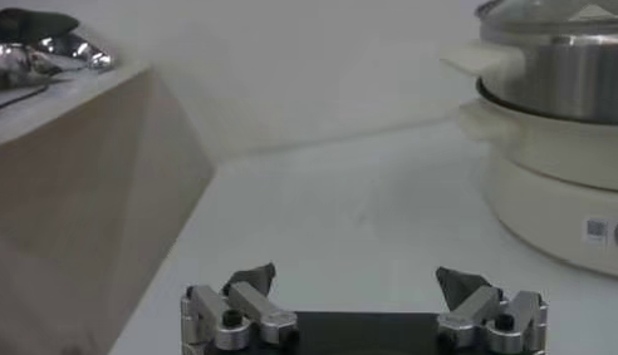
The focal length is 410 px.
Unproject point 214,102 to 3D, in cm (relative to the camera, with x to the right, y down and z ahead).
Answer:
(-16.7, -13.4, 74.7)

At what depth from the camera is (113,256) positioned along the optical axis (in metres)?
0.917

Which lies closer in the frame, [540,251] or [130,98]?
[540,251]

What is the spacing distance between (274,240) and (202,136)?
0.349 meters

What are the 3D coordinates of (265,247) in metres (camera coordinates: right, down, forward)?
(-0.050, 0.083, 0.494)

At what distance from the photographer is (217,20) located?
0.685 metres

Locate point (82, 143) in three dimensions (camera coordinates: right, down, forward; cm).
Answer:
(-42.3, -6.4, 80.3)

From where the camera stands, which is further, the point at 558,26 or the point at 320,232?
the point at 320,232

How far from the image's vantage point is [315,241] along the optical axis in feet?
1.591

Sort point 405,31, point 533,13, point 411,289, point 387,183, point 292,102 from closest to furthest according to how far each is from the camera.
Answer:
point 411,289 < point 533,13 < point 387,183 < point 405,31 < point 292,102

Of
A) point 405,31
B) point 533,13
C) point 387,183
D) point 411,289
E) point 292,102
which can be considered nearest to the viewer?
point 411,289

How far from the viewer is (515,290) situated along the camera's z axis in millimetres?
355

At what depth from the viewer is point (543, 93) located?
0.996 ft

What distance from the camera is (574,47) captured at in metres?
0.269

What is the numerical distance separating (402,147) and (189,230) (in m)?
0.349

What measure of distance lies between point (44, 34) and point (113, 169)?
27.0cm

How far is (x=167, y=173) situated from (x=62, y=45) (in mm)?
275

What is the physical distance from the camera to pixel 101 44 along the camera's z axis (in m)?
0.680

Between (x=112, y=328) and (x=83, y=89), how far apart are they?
677mm

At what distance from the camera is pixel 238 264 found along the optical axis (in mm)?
481

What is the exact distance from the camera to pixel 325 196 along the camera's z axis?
0.573m

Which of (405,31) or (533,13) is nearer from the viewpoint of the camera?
(533,13)

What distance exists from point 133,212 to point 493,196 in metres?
0.699
